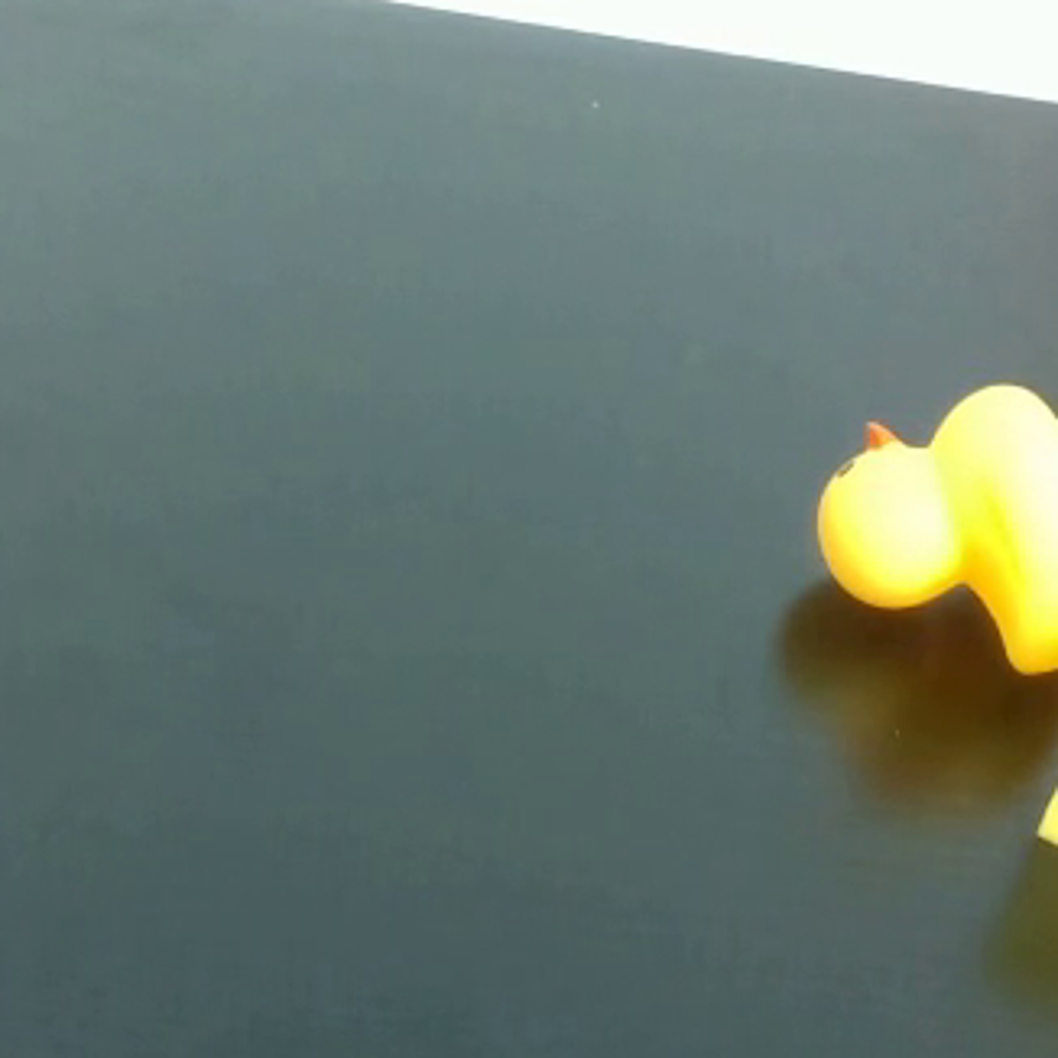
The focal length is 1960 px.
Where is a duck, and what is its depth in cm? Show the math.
Position in the image: (994, 507)
Endpoints: (937, 433), (1009, 662)
Apparent size = √((1009 − 937)² + (662 − 433)²) = 240 px
True size ≈ 4.4 cm
Distance from the camera = focal length × true size / apparent size = 1960 × 4.4 / 240 = 35.9 cm
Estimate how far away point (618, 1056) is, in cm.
28.1
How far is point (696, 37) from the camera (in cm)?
56.2
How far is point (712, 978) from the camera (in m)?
0.294
